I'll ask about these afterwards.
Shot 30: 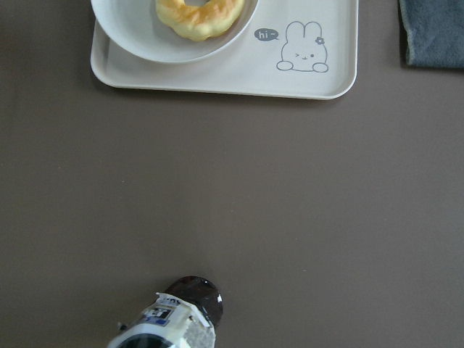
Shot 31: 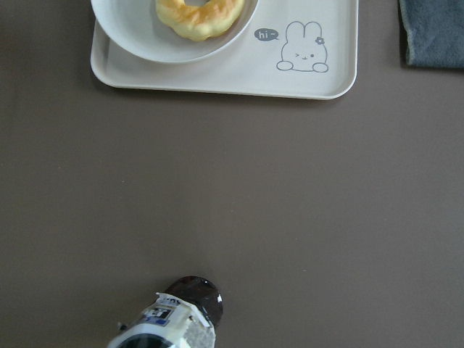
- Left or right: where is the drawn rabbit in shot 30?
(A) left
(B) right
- (B)
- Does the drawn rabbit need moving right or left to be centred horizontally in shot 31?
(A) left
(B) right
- (A)
